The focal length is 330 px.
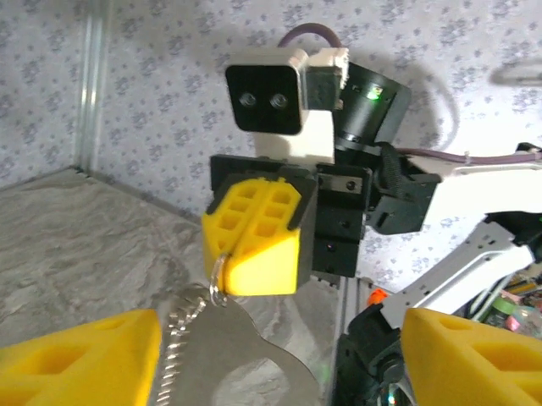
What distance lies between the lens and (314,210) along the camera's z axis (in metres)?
0.176

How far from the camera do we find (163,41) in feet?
2.392

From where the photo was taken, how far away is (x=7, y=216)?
23.94 inches

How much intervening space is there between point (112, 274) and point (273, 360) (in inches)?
12.24

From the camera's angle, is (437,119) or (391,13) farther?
(437,119)

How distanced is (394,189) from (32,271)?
55.6 cm

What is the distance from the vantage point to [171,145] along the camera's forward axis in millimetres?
817

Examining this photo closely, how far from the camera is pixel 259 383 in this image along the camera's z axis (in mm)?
483

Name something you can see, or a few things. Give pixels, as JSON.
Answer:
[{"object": "keyring", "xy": [213, 286]}, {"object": "chain", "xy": [174, 337]}, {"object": "flat metal tag", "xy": [253, 359]}]

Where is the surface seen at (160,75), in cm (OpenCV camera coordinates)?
(-26.4, -29.4, 76.0)

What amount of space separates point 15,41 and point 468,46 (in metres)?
0.829

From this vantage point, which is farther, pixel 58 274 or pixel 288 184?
pixel 58 274

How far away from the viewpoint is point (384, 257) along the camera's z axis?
2.558 ft

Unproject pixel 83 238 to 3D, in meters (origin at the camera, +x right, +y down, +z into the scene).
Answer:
(-0.363, 0.067, 0.624)

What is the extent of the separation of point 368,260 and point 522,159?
18.65 inches

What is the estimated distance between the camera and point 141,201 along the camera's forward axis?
795 mm

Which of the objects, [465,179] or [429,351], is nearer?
[429,351]

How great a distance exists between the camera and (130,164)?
2.842 ft
